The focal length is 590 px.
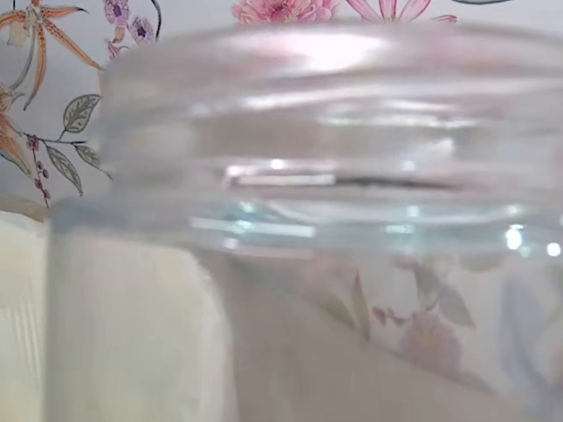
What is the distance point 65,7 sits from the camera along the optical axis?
75.4cm

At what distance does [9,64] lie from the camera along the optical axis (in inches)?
33.24

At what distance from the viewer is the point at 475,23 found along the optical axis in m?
0.499

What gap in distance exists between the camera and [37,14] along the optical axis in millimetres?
781

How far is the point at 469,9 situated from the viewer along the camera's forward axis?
49.9 cm

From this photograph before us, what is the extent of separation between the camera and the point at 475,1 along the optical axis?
493 mm

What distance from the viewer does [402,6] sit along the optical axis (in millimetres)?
529

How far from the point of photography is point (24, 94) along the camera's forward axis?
2.799 ft

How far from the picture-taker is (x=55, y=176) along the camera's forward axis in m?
0.882

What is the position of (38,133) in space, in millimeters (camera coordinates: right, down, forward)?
(-328, -101, 866)
